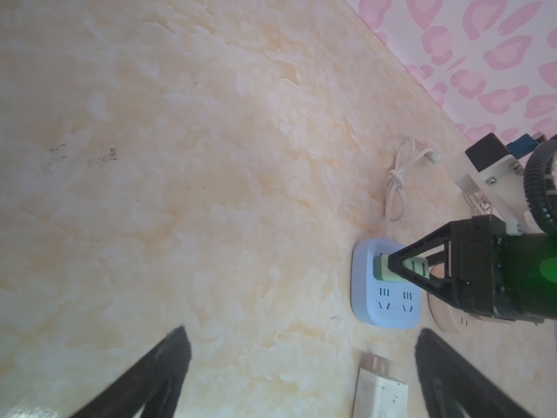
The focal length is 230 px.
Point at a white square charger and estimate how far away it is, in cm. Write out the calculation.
Location: (380, 394)
Edges: (356, 386), (408, 389)
Apparent size = √((408 - 356)² + (389 - 386)²) = 52 px
True size ≈ 5.9 cm
Distance = focal length · true size / apparent size = 230 · 5.9 / 52 = 26.1 cm
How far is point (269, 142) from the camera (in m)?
0.28
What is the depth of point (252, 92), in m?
0.28
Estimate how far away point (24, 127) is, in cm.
17.3
